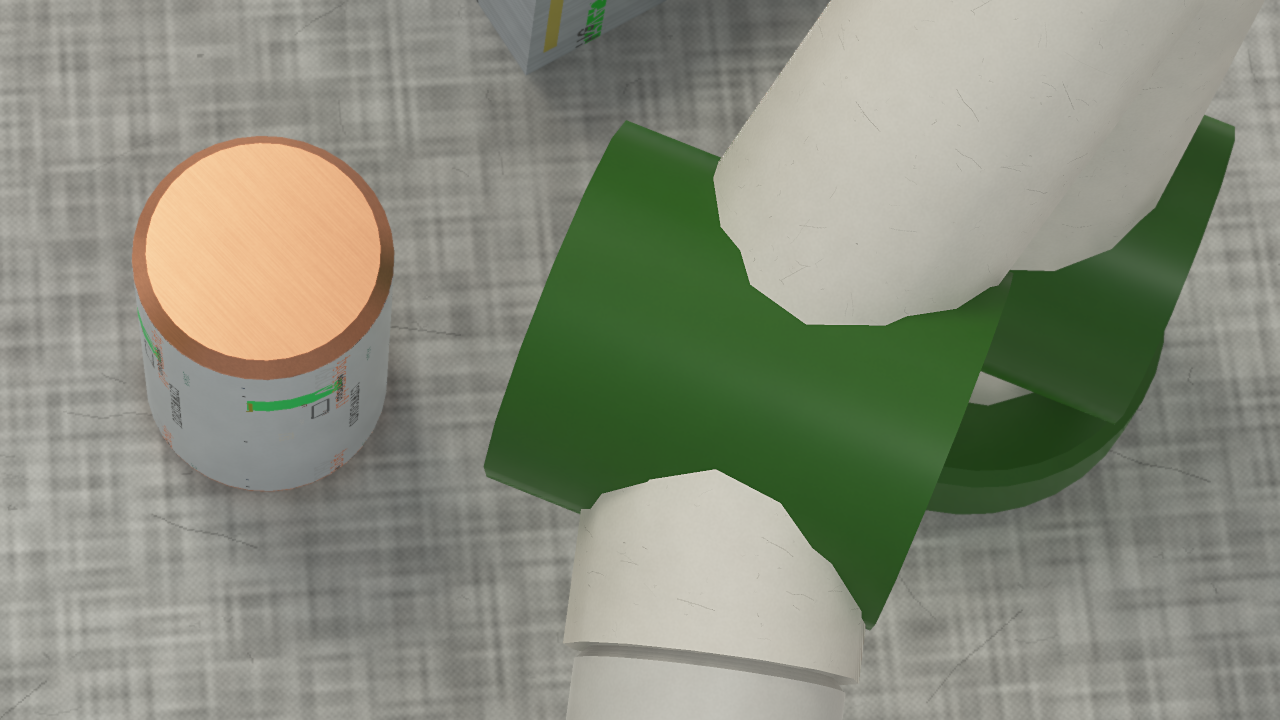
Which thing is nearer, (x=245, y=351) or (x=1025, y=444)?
(x=245, y=351)

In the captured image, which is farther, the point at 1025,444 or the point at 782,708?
the point at 1025,444

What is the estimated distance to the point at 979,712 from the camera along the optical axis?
113.1cm

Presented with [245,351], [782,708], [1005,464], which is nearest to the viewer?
[782,708]

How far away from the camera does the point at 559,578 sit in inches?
44.66

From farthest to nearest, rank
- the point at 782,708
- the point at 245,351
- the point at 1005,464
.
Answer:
the point at 1005,464
the point at 245,351
the point at 782,708

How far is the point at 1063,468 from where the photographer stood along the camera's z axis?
1.127 meters

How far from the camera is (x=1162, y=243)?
1.029 meters

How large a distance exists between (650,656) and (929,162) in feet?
0.429

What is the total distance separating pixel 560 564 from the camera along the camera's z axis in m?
1.136

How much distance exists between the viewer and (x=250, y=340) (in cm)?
103.6

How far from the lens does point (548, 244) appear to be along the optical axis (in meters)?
1.172

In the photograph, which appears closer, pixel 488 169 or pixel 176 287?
pixel 176 287

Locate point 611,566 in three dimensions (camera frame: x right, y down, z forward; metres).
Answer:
(-0.007, 0.048, 0.864)

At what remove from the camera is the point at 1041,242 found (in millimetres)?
1019

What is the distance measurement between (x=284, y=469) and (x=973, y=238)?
32.8 cm

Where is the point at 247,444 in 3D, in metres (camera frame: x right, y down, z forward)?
(-0.115, 0.025, 1.090)

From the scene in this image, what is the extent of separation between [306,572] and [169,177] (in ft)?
0.467

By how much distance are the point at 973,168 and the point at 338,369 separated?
27.1cm

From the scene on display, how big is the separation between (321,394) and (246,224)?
54mm

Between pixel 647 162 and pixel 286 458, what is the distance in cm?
26.9

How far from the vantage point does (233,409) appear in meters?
1.063

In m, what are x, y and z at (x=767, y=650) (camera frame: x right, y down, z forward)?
(0.029, 0.067, 0.850)
